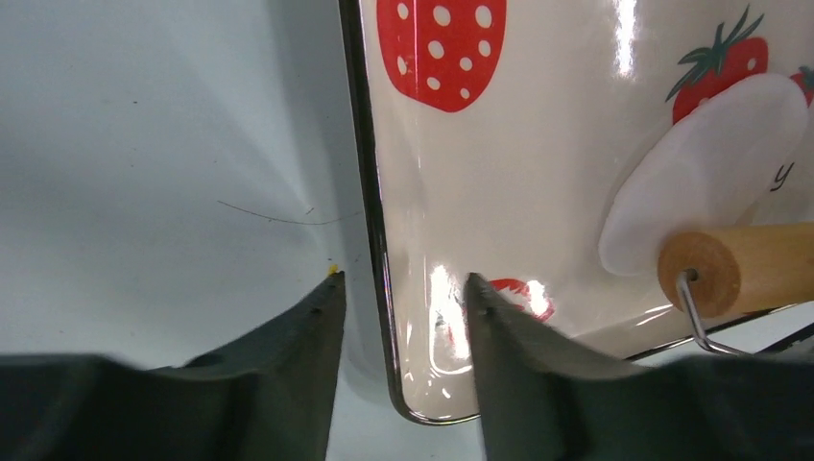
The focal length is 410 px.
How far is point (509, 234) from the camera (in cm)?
18.3
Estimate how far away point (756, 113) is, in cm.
18.6
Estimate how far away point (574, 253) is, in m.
0.20
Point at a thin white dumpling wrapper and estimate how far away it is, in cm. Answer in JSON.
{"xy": [702, 177], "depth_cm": 19.8}
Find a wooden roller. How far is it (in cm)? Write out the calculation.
Location: (750, 261)
Edge pixels: (733, 226), (741, 313)
Size in pixels = sqrt((741 - 733)**2 + (313 - 226)**2) = 87 px
Physical size ~ 3.8 cm
Distance = focal length * physical size / size in pixels = 410 * 3.8 / 87 = 17.9 cm
